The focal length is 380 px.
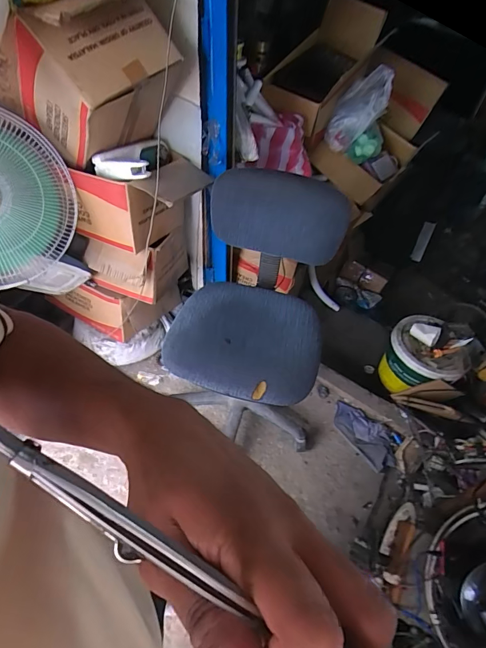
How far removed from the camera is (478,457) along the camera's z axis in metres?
1.222

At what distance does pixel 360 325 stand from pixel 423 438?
2.899 ft

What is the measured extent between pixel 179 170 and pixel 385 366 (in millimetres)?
1101

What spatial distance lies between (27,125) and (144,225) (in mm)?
360

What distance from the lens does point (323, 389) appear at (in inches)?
60.22

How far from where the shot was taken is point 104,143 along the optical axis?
97.7cm

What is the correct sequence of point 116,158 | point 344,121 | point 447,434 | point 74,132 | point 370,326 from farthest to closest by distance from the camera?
point 370,326 → point 344,121 → point 447,434 → point 116,158 → point 74,132

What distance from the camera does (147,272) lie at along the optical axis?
1191 mm

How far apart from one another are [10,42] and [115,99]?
0.219 meters

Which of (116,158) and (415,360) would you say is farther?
(415,360)

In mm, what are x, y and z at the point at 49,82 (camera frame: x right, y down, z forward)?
(-410, -512, 797)

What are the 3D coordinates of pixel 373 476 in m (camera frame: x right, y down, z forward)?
(0.464, 0.544, 1.345)

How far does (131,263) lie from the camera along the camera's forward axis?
1147 millimetres

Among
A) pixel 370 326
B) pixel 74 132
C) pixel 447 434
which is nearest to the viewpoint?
pixel 74 132

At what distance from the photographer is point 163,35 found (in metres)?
0.797

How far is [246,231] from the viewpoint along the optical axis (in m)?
1.097

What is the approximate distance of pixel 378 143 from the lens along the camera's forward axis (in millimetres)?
1518

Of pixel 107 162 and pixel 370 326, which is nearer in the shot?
pixel 107 162

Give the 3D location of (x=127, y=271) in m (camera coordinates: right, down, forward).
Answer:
(-0.357, -0.163, 1.161)

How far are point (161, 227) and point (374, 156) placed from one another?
0.971 meters

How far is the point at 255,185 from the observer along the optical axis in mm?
963

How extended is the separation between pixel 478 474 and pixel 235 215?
111.3cm
